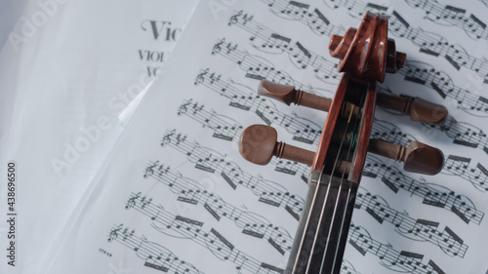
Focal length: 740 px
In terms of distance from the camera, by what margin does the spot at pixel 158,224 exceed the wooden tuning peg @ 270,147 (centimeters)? Roughly 6.4 cm
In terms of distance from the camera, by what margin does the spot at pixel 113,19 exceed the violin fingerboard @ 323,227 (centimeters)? Roughly 8.8 cm
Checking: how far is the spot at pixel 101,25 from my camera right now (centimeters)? Roughly 45.9 cm
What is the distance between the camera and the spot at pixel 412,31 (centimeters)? Roughly 43.3 cm
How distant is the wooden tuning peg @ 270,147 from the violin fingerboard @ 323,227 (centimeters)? Roughly 4.8 cm
